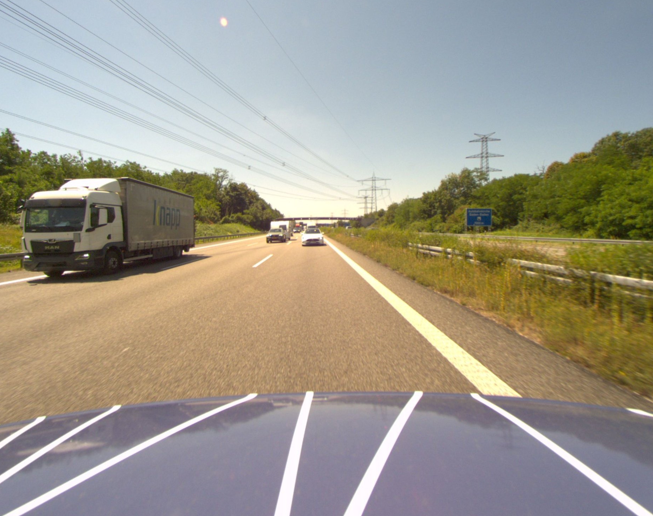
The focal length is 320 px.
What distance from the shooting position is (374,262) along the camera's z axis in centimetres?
1448

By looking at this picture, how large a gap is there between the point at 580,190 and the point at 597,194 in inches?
89.2

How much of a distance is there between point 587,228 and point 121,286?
156 feet

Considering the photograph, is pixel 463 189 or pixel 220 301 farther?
pixel 463 189

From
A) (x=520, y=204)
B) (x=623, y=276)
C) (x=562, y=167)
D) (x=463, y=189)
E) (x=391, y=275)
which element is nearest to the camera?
(x=623, y=276)

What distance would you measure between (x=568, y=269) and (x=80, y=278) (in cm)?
1472

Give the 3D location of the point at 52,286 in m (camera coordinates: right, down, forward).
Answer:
(-8.77, 0.91, 9.91)

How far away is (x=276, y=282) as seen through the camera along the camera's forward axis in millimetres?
9791

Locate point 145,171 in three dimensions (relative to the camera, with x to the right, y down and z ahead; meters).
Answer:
(-35.96, -17.20, 60.51)

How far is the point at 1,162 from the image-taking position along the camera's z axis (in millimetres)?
39604

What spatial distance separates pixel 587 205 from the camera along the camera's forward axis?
39.4m

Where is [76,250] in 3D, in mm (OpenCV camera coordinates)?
(-8282, -271, 10183)

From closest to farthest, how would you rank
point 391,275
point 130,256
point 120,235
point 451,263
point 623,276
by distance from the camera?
point 623,276 < point 451,263 < point 391,275 < point 120,235 < point 130,256

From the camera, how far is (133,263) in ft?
44.5

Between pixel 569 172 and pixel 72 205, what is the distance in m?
60.1

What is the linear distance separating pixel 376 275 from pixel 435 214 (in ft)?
237

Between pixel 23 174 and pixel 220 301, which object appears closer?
pixel 220 301

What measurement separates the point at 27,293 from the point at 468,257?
12319 millimetres

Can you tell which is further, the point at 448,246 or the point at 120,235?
the point at 120,235

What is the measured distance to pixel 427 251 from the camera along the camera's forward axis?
38.1 ft

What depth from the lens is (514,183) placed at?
5827cm

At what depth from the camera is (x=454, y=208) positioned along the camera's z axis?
6358 cm

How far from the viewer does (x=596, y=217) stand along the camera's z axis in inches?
1396
